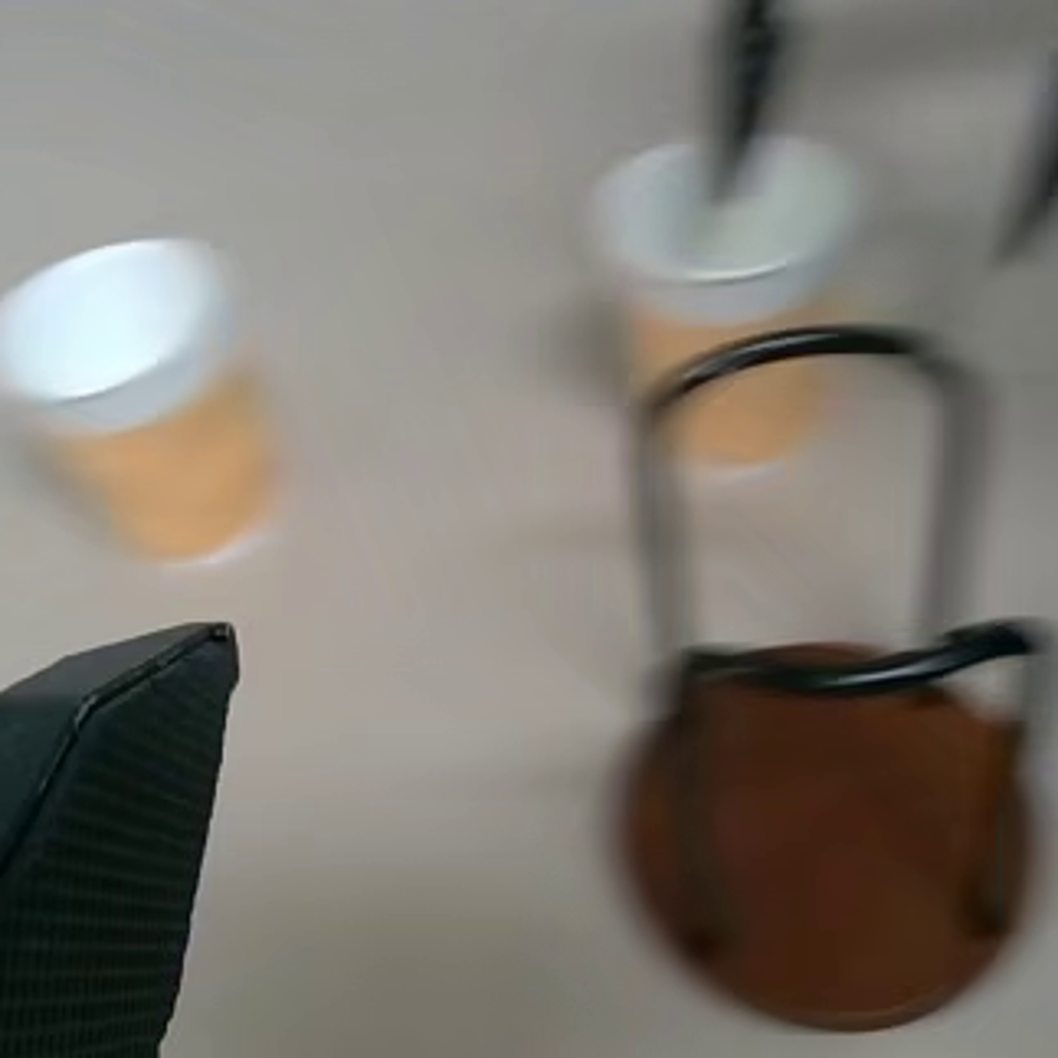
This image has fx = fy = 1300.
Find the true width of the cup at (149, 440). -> About 66 mm across.
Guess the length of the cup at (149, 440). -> Probably 98 mm.
